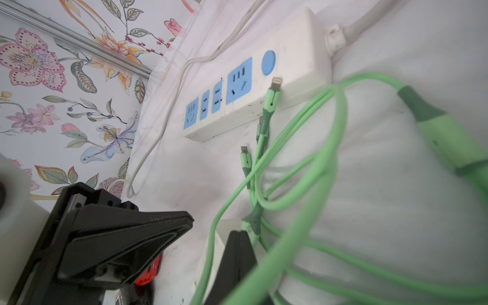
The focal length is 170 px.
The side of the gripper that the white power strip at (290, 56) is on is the right.
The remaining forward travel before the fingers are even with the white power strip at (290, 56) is 2.5 inches.
